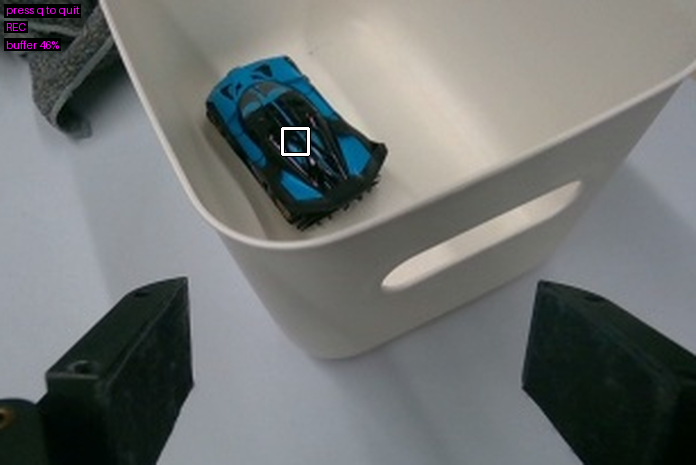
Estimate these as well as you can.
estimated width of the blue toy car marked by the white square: 68 mm
